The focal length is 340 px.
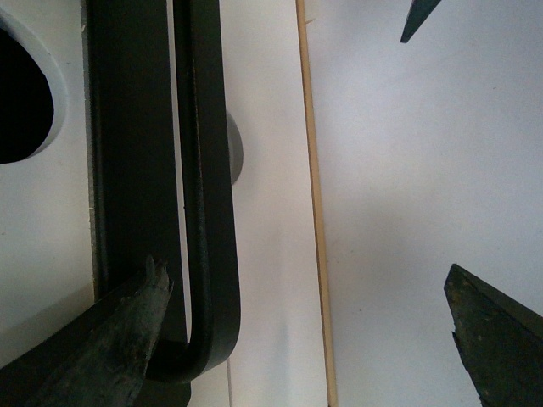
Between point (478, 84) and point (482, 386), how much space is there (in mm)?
182

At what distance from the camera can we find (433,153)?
0.21 metres

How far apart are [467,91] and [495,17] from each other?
0.04 m

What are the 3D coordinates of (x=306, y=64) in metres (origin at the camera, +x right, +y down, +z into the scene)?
(0.027, -0.111, 0.262)

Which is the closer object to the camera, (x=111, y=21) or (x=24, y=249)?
(x=24, y=249)

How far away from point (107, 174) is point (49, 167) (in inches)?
0.57

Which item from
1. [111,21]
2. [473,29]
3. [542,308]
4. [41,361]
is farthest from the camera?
[473,29]

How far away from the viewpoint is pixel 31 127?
9.4cm

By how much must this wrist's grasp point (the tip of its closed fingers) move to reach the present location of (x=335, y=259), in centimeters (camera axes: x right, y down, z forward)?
(3.7, 1.9, 14.9)

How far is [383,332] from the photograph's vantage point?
9.06 inches

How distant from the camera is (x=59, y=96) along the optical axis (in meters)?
0.10

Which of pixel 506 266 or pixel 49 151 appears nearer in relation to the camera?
pixel 49 151

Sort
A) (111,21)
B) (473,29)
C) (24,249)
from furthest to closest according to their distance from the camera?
(473,29), (111,21), (24,249)

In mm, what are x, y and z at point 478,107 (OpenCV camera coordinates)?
(124, -61, 202)

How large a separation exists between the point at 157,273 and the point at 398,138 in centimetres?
19.2

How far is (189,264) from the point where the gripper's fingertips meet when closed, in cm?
3.4

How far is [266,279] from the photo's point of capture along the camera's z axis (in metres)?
0.18

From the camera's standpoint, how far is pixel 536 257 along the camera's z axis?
18.5 cm

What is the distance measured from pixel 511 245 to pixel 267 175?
0.474 ft

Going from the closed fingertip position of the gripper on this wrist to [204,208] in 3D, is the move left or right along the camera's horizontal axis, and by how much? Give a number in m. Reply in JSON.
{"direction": "left", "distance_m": 0.028}

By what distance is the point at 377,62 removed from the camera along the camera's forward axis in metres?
0.24

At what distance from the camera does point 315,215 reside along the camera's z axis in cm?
24.4

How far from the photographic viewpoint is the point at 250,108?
191mm

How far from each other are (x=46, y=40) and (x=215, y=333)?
0.10 meters

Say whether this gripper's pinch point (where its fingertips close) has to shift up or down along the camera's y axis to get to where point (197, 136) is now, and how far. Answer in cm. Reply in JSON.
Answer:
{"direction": "up", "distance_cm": 3.8}

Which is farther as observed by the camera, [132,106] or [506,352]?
[132,106]

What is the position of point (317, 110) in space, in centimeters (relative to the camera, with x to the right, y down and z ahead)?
(3.6, -7.5, 26.1)
